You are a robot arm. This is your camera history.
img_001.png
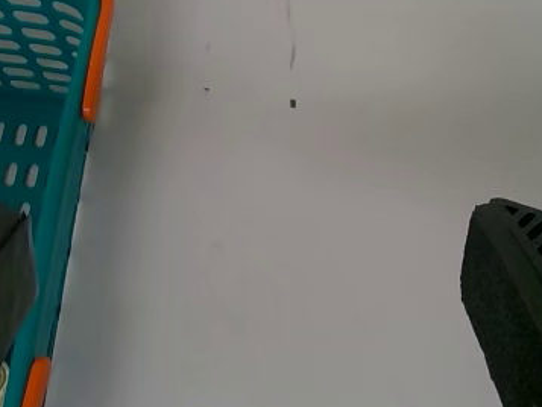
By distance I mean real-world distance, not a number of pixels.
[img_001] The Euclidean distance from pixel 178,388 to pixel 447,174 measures 211 millimeters.
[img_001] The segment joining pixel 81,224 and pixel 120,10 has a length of 154 millimeters.
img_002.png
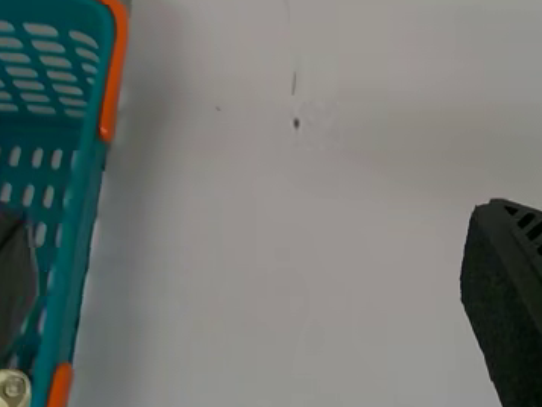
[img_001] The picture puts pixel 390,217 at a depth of 373 millimeters.
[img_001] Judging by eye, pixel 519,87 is 404 millimeters from the camera.
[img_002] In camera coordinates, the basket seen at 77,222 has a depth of 324 millimeters.
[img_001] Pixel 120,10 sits 408 millimeters from the camera.
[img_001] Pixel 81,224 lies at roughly 364 millimeters from the camera.
